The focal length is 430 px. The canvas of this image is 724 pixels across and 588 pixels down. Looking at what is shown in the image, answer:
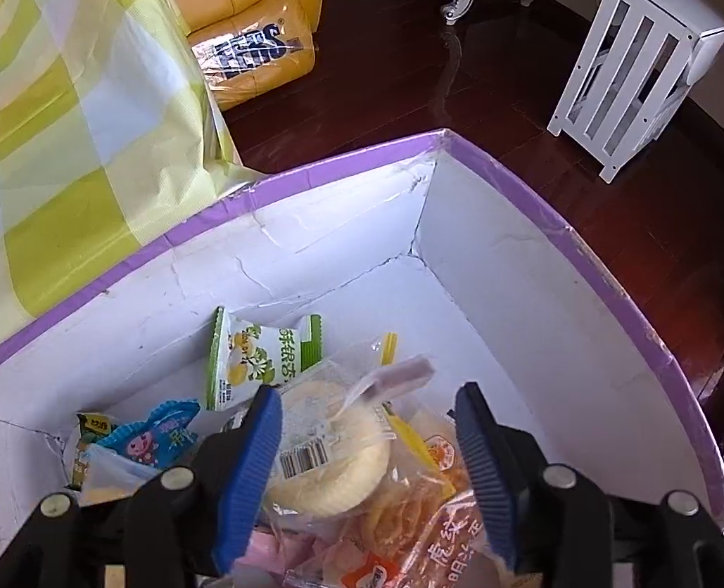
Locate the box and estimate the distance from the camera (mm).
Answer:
(316,247), 234 mm

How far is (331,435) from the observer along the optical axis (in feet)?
0.627

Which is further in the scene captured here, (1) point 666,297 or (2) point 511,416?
(1) point 666,297

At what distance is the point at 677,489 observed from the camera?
0.154 m

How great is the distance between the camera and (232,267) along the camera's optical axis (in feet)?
0.700

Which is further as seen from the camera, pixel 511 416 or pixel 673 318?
pixel 673 318

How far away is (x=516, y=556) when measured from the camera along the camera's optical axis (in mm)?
62

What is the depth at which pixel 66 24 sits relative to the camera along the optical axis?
16.9 centimetres

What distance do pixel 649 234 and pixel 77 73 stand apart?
111.3 centimetres

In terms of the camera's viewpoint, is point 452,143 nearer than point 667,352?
No

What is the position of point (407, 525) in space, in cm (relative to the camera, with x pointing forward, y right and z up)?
(18.3, 2.1, -10.9)

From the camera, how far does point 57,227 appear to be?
0.142m

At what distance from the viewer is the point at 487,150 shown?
970 mm

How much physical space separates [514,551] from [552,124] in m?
1.136

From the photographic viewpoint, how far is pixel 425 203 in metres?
0.249

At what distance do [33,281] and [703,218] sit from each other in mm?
1357

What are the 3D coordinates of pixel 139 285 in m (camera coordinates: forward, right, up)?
(0.182, -0.103, 0.004)

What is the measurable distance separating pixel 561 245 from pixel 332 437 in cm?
13.7
